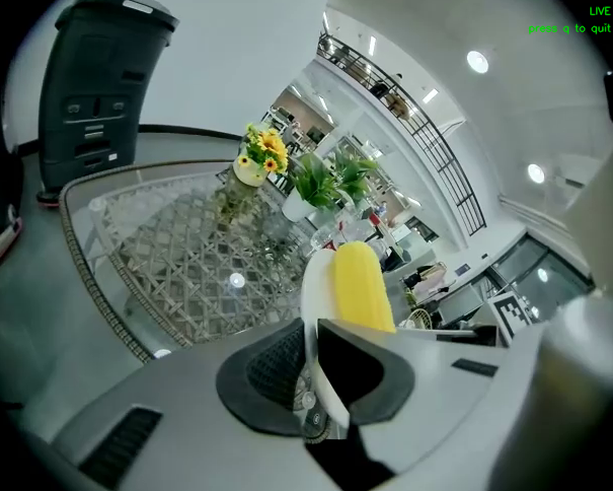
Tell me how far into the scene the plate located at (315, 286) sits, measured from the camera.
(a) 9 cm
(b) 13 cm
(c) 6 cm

(b)

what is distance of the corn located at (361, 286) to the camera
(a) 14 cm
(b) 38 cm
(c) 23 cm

(a)

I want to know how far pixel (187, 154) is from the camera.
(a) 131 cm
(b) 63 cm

(a)

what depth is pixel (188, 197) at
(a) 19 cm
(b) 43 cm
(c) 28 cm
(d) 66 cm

(c)

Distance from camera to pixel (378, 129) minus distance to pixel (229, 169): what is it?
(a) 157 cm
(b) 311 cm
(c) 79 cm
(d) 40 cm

(b)

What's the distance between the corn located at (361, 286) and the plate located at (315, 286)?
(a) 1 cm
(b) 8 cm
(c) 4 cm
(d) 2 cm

(c)

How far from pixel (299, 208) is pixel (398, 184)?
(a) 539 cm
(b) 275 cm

(a)

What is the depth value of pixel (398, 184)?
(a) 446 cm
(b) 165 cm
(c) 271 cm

(a)

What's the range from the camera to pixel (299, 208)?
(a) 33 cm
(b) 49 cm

(b)

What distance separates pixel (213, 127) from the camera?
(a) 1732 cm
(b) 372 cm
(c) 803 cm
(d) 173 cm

(d)

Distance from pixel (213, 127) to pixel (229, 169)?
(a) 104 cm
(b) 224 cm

(b)

